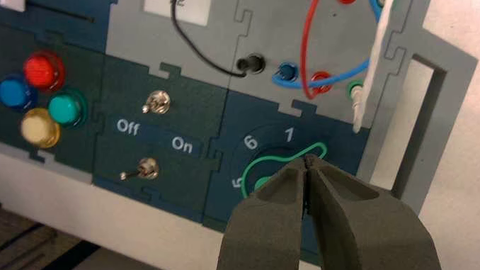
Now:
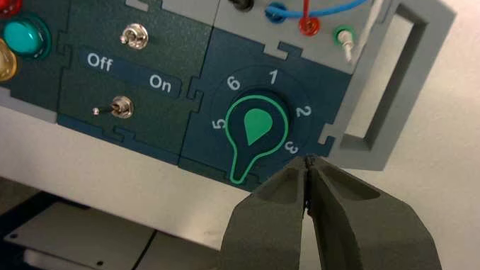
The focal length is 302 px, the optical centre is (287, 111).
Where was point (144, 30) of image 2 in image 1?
[166, 96]
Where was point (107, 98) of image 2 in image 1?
[135, 160]
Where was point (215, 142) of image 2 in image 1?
[236, 200]
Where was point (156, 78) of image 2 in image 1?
[178, 140]
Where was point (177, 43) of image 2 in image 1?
[196, 106]
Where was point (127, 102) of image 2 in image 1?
[152, 164]
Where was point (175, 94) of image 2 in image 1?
[196, 155]
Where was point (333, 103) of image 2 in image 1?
[352, 158]
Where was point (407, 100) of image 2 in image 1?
[433, 153]
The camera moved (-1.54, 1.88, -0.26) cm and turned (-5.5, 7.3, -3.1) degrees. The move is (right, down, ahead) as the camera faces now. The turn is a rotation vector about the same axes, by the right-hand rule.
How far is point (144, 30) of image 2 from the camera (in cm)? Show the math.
Same point in image 1: (166, 96)
Lens distortion: small
Corrected for the turn = (166, 96) rotated by (5.5, -7.3, 3.1) degrees = (119, 57)
Shift in y = 57 − 30 = 27 px
Pixels from centre = 57 − 111 = -54 px
Depth = (focal length × move down − pixels from centre × move ahead) ÷ shift = (302 × 1.88 − (-54) × (-0.26)) ÷ 27 = (567.76 − 14.04) ÷ 27 = 553.72 ÷ 27 = 20.5 cm
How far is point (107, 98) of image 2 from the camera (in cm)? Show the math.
Same point in image 1: (135, 160)
Lens distortion: small
Corrected for the turn = (135, 160) rotated by (5.5, -7.3, 3.1) degrees = (83, 123)
Shift in y = 123 − 98 = 25 px
Pixels from centre = 123 − 111 = 12 px
Depth = (focal length × move down − pixels from centre × move ahead) ÷ shift = (302 × 1.88 − 12 × (-0.26)) ÷ 25 = (567.76 − (-3.12)) ÷ 25 = 570.88 ÷ 25 = 22.8 cm
